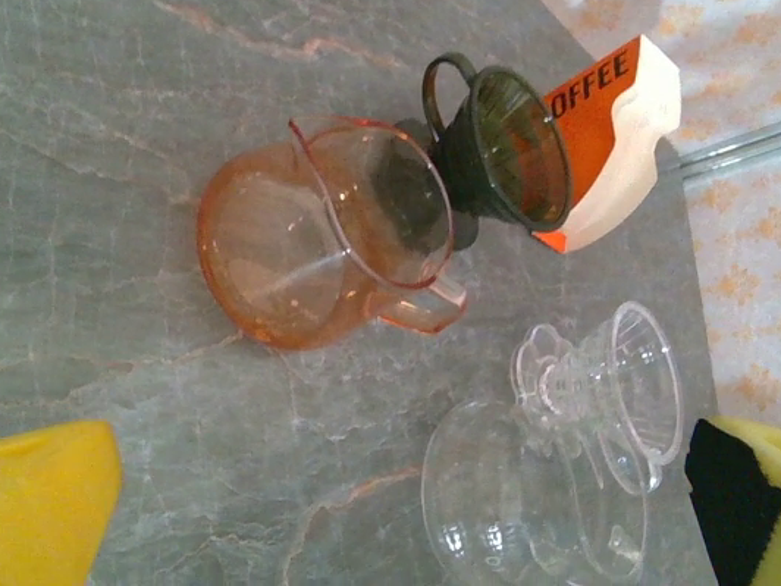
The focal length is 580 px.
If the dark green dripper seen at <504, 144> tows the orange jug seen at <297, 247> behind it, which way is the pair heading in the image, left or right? Right
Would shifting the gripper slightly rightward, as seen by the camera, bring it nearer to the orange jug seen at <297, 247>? No
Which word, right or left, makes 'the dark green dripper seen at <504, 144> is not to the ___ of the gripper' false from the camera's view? Right
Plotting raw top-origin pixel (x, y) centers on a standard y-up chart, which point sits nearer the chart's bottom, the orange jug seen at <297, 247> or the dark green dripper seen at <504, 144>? The dark green dripper
